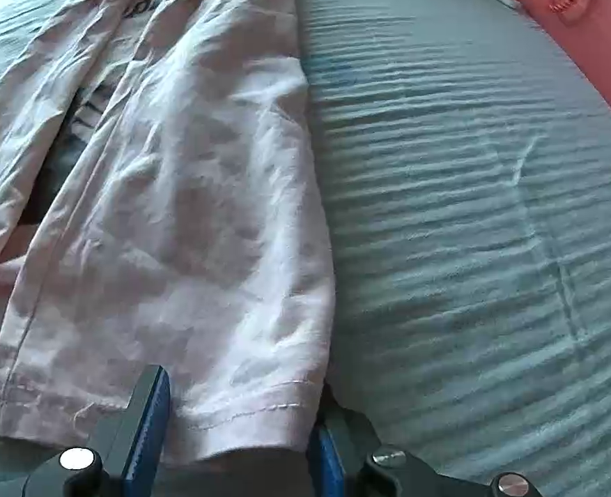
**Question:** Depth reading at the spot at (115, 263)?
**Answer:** About 13.0 centimeters

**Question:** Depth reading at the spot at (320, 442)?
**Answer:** About 8.5 centimeters

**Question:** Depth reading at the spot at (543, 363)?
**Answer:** About 12.8 centimeters

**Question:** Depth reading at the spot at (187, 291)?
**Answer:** About 12.6 centimeters

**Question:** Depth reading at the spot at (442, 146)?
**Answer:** About 19.1 centimeters

